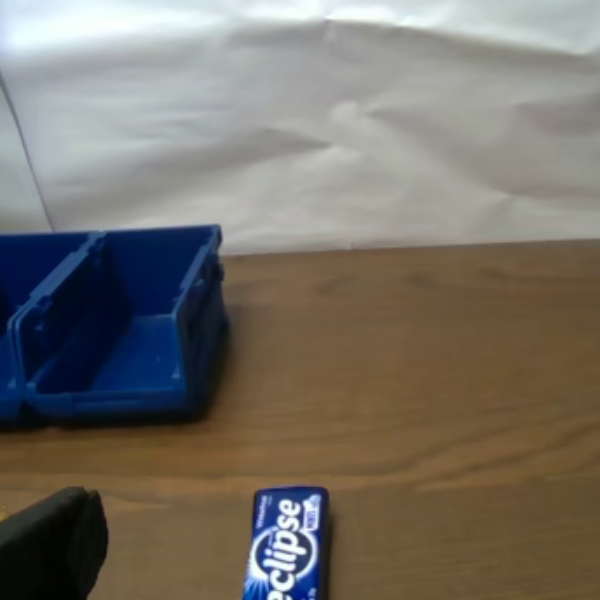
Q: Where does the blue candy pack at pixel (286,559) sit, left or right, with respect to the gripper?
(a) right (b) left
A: b
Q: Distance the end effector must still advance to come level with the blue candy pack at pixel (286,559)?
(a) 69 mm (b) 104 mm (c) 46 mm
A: b
